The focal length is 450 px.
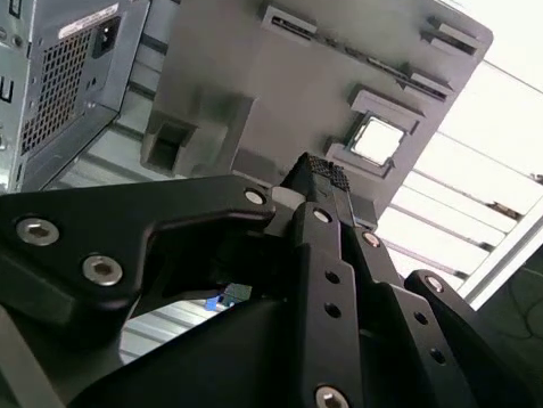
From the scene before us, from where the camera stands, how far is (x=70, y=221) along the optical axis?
0.266 ft

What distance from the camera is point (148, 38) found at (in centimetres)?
34.6

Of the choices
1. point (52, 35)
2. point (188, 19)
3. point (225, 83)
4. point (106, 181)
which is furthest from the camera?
point (106, 181)

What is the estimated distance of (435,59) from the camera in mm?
330

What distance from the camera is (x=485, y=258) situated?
0.432 m

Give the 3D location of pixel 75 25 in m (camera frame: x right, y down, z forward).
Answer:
(-0.093, -0.084, 0.216)

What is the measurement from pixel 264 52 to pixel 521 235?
0.289 meters

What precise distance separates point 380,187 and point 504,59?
137mm

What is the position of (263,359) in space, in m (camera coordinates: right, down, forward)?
(-0.001, 0.027, 0.078)

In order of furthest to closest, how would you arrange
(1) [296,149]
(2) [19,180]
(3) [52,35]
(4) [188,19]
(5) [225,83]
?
(1) [296,149]
(5) [225,83]
(4) [188,19]
(2) [19,180]
(3) [52,35]

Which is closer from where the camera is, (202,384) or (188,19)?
(202,384)

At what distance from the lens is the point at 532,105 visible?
35.1 cm

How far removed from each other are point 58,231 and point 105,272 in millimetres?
12

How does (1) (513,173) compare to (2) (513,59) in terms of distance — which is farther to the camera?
(1) (513,173)

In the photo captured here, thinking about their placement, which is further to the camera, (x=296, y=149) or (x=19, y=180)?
(x=296, y=149)

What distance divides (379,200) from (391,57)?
0.123 m

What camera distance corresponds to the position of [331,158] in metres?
0.367

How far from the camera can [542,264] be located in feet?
4.618

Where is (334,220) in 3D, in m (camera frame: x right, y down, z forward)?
(0.018, 0.005, 0.129)

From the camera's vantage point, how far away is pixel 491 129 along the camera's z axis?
1.191 ft

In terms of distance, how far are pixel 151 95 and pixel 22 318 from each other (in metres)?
0.320

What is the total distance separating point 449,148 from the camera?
37.4 centimetres

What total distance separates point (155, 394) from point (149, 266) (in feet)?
0.117
